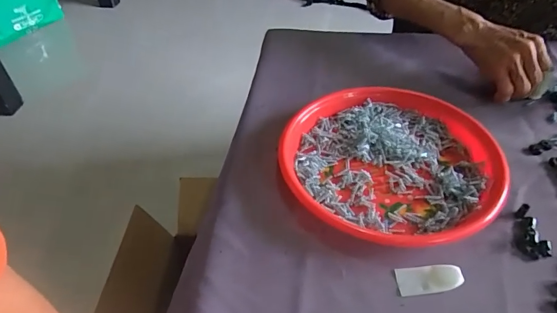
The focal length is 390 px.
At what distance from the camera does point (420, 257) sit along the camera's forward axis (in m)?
0.367

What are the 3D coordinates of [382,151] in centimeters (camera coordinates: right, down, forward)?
(12.1, -0.6, 45.6)

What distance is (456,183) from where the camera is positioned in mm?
414

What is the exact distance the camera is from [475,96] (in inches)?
20.81

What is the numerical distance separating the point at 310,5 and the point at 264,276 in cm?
173.3

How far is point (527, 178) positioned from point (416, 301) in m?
0.208

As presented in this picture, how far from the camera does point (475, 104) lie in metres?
0.515

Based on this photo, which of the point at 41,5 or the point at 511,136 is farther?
the point at 41,5

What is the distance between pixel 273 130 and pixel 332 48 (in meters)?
0.232

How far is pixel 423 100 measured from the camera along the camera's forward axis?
498 mm

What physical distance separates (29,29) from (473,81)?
182.6 centimetres

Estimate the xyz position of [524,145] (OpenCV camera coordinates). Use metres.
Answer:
(0.293, -0.012, 0.467)

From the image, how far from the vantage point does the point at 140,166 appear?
131.6 cm

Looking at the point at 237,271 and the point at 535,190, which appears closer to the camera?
the point at 237,271

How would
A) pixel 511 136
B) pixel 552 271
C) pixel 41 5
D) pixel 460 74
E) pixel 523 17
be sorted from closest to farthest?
pixel 552 271 → pixel 511 136 → pixel 460 74 → pixel 523 17 → pixel 41 5

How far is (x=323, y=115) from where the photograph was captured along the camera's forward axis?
511 millimetres

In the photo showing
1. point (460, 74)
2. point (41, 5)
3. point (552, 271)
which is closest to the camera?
point (552, 271)

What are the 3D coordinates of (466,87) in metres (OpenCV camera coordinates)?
(0.258, -0.094, 0.538)

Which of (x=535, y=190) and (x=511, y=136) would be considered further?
(x=511, y=136)

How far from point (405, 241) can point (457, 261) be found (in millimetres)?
52

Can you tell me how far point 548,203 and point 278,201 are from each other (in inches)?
11.09

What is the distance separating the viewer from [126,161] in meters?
1.322

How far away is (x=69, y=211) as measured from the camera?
1.323 m
